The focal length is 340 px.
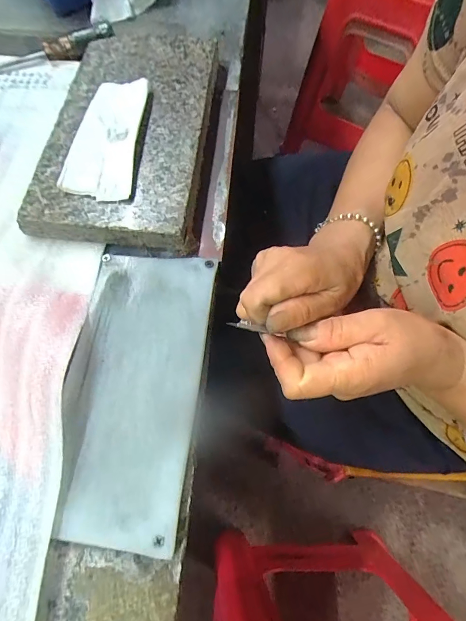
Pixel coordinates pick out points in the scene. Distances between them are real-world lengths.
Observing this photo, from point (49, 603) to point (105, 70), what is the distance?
0.445 metres

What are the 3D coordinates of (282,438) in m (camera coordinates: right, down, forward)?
(0.123, 0.319, 0.860)

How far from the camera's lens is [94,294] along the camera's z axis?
0.269 metres

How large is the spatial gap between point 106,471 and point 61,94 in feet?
1.237

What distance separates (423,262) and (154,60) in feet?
1.065

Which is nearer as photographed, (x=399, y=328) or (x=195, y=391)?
(x=399, y=328)

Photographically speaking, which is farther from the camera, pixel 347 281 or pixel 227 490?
pixel 227 490

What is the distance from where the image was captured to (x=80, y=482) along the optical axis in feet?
0.706

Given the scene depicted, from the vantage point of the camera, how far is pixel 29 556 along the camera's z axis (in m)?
0.202

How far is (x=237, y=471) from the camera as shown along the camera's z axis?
0.816 metres

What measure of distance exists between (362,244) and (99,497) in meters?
0.266

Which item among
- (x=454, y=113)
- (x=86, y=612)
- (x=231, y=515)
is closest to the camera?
(x=86, y=612)

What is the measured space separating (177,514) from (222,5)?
61.8 centimetres

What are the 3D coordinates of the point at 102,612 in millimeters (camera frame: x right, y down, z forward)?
(-76, 175, 200)

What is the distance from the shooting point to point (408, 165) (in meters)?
0.260

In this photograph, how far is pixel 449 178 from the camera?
0.228m

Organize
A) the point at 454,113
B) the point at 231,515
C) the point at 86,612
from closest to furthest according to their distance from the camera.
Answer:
the point at 86,612 < the point at 454,113 < the point at 231,515

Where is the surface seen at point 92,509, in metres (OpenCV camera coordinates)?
(-0.085, 0.121, 0.209)

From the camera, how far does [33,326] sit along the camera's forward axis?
0.785 feet

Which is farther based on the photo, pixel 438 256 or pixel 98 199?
pixel 98 199

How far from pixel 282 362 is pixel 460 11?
0.873 feet

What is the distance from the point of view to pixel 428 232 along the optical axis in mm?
250

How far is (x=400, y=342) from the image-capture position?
0.704 ft
